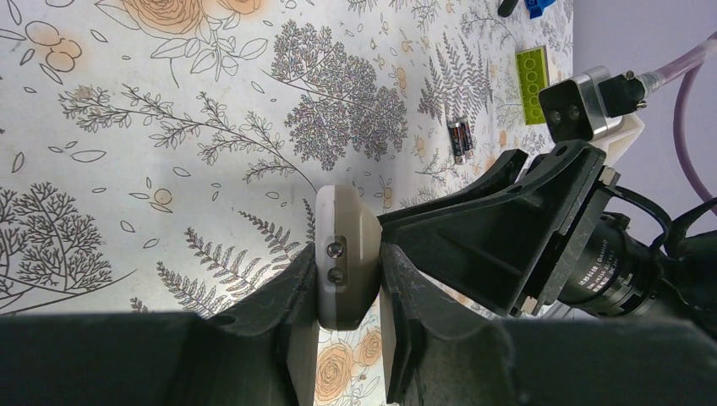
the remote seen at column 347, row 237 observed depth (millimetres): 113
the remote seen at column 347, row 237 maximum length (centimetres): 4.6
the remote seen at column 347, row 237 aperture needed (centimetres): 2.2
